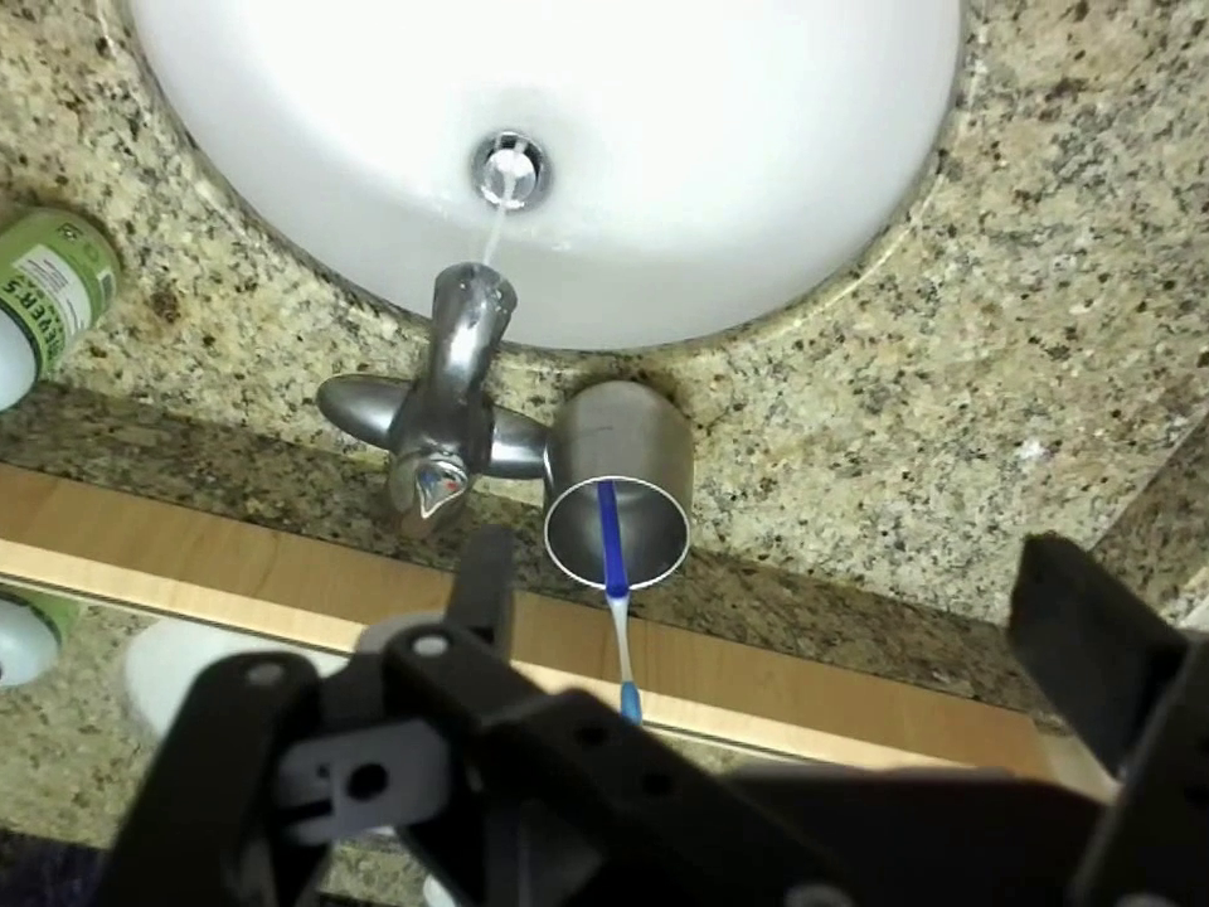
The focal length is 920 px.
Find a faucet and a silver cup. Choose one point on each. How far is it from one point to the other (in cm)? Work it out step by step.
Faucet: at (454, 439), depth ~ 53.6 cm
Silver cup: at (621, 436), depth ~ 50.7 cm
Gap across the image ~ 9.7 cm
Depth gap = 53.6 - 50.7 = 2.9 cm
Straight-line distance = sqrt(gap across the image**2 + depth gap**2) = sqrt(9.7**2 + 2.9**2) = 10.1 cm
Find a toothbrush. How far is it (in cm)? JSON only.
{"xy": [616, 583], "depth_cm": 50.8}
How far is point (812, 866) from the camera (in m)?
0.072
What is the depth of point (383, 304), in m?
0.550
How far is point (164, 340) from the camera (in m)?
0.565
